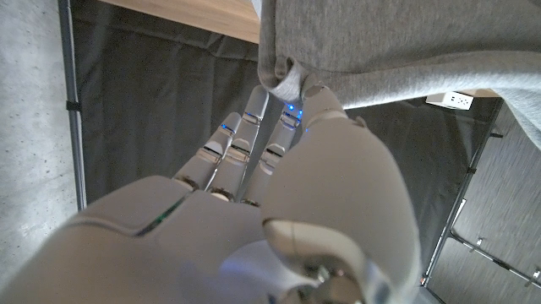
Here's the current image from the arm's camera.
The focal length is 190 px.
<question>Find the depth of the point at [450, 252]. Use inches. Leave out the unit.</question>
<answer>62.3</answer>
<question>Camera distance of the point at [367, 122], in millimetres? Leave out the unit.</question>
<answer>723</answer>
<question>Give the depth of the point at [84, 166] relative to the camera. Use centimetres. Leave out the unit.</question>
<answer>58.9</answer>
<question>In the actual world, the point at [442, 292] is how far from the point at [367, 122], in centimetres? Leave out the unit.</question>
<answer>185.6</answer>
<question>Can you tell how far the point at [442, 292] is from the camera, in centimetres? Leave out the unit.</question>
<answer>160.1</answer>
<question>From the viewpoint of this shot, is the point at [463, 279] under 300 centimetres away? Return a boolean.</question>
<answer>true</answer>
